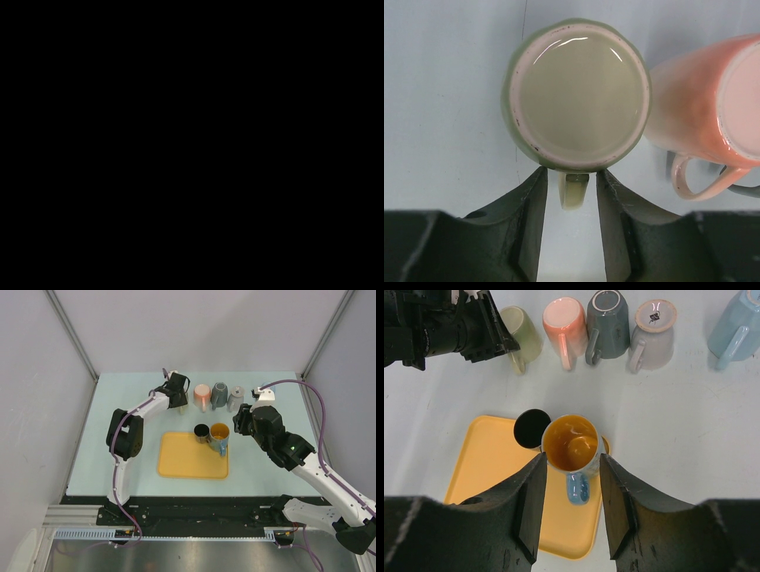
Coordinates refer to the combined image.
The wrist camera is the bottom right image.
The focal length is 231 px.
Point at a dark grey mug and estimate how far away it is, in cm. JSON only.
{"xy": [610, 316], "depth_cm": 38.2}
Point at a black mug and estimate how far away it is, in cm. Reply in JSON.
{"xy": [531, 428], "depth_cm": 40.2}
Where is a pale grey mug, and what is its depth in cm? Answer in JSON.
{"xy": [654, 327], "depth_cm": 37.4}
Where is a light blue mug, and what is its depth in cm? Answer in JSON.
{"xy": [739, 322], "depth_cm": 35.0}
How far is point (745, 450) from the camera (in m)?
0.375
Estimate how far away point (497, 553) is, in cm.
6.3
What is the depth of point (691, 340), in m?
0.451
